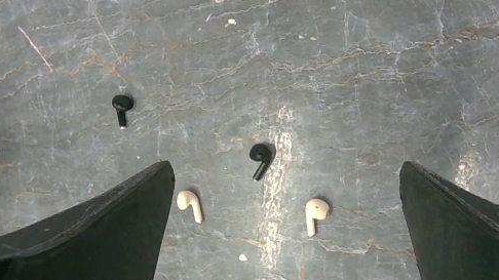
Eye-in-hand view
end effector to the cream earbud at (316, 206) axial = 6.8 centimeters
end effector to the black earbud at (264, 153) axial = 10.9 centimeters
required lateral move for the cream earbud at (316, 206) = right
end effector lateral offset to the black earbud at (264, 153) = left 1.9 centimeters
